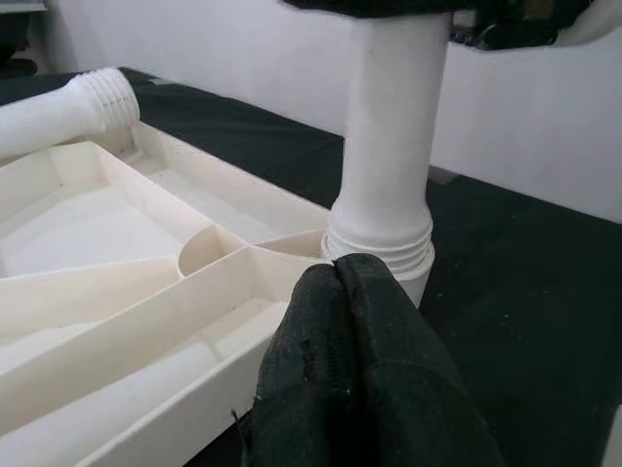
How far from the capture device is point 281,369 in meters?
0.06

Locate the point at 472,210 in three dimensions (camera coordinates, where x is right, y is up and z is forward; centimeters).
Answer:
(12.4, 1.7, 31.1)

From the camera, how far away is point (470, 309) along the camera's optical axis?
0.22 metres

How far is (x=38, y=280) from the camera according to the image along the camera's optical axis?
18.7 centimetres

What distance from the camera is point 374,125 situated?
15.3cm

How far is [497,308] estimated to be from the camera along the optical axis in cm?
22.2

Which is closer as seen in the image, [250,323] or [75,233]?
[250,323]

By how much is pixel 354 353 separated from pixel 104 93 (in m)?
0.34

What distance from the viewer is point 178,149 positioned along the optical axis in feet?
1.07

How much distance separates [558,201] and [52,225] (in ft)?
1.27

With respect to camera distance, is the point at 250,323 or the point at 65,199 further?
the point at 65,199

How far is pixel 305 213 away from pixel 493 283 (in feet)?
0.40

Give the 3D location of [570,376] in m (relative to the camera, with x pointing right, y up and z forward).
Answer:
(0.122, -0.068, 0.188)

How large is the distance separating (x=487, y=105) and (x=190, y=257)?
0.892ft

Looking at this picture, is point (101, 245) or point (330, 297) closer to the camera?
point (330, 297)

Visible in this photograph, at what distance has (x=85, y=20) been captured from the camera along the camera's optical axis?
2.594ft

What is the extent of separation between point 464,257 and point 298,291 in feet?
0.68

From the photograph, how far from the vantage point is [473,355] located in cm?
19.6

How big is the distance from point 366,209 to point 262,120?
359mm

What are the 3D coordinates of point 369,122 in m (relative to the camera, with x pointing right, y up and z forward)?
(0.021, 0.043, 0.154)

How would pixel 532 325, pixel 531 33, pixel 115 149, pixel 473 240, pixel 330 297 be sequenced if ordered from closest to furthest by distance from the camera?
pixel 330 297
pixel 531 33
pixel 532 325
pixel 473 240
pixel 115 149

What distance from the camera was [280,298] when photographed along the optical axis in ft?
0.65

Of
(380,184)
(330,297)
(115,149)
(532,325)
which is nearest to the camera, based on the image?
(330,297)
